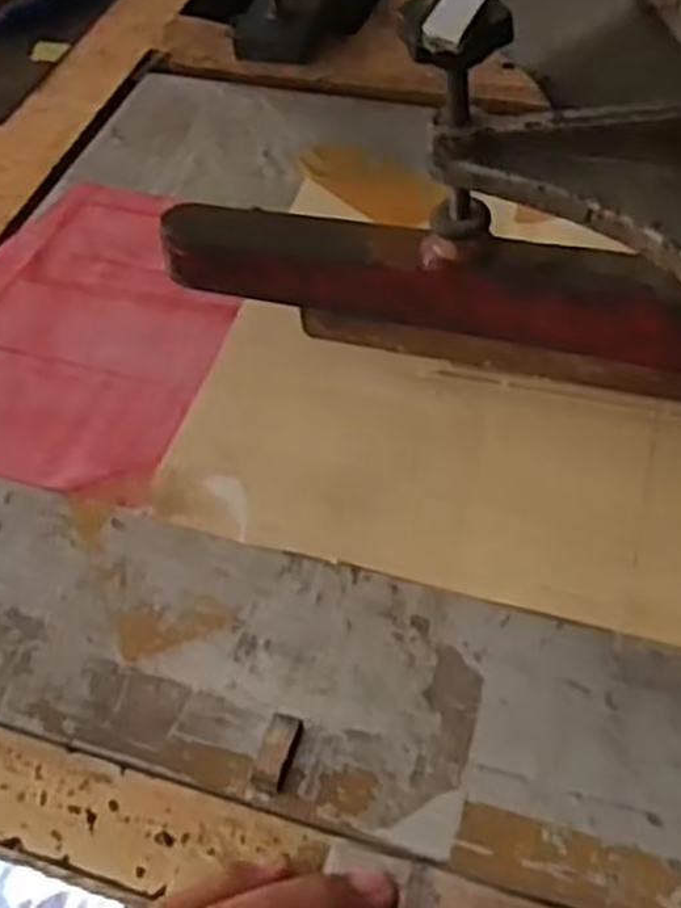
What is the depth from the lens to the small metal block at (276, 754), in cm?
34.2
